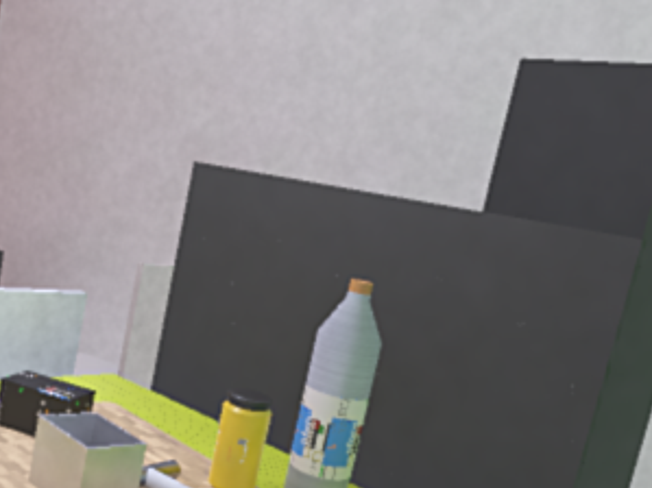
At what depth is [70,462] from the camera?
2.878 feet

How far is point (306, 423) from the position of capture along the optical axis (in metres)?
1.10

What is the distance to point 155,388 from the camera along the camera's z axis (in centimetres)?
163.5

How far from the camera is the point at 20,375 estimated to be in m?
1.13

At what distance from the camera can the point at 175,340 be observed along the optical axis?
1.61 metres

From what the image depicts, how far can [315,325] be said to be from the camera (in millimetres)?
1428

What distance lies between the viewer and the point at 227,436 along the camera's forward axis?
1045 millimetres

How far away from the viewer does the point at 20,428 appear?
1.09m

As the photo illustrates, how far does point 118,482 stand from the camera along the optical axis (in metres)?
0.90
